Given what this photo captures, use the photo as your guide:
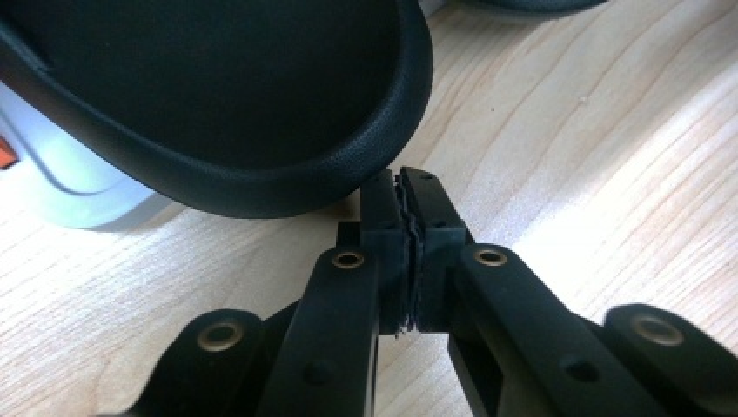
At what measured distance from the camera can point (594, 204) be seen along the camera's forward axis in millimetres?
128

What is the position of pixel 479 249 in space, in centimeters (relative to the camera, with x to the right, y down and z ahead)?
(2.3, 0.8, 7.8)

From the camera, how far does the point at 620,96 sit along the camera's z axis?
134mm

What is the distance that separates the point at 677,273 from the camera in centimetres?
12.7

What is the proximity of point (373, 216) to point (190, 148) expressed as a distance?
4.7cm

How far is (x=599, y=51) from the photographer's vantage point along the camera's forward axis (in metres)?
0.14

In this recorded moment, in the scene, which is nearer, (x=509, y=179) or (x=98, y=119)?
(x=98, y=119)

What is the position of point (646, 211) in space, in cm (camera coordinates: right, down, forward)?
(9.5, 0.1, 12.9)

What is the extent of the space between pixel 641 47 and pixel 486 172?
77 mm

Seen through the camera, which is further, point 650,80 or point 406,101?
point 650,80

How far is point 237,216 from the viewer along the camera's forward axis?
3.60 inches

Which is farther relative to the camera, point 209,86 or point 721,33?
point 721,33

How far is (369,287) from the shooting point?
2.66 inches

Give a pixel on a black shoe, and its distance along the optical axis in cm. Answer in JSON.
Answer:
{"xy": [216, 96], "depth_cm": 9.7}

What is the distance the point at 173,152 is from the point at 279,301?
0.178 ft

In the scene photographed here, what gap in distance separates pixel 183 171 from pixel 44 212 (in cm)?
5.2

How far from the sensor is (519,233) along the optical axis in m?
0.12

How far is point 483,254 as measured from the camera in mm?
76
